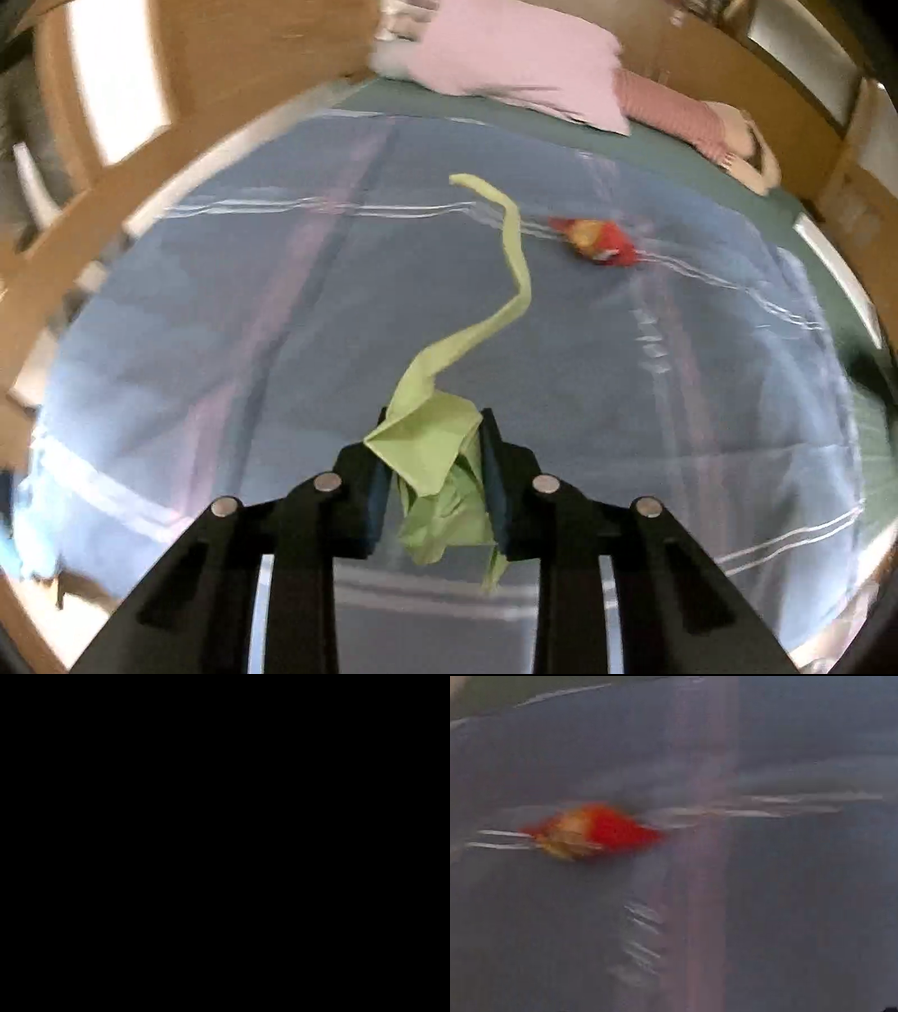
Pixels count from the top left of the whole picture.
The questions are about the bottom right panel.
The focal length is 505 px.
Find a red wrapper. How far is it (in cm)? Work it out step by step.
Location: (592, 835)
Endpoints: (588, 803), (596, 857)
Size in pixels = sqrt((596 - 588)**2 + (857 - 803)**2) = 55 px
Physical size ~ 4.2 cm
Depth = focal length * physical size / size in pixels = 505 * 4.2 / 55 = 38.6 cm
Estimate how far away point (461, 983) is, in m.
0.326
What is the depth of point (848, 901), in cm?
31.4
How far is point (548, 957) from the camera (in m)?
0.328
